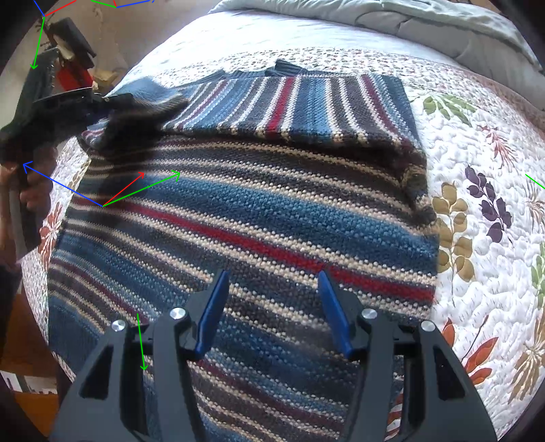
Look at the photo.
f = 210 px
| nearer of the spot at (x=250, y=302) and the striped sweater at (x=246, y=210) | The spot at (x=250, y=302) |
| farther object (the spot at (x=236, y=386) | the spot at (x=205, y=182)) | The spot at (x=205, y=182) |
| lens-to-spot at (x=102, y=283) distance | 0.177 meters |
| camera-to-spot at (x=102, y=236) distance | 0.206 meters |
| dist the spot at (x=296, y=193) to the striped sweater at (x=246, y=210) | 0.045 meters |
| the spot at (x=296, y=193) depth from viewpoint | 0.168 meters |
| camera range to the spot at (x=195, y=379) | 0.124 meters |
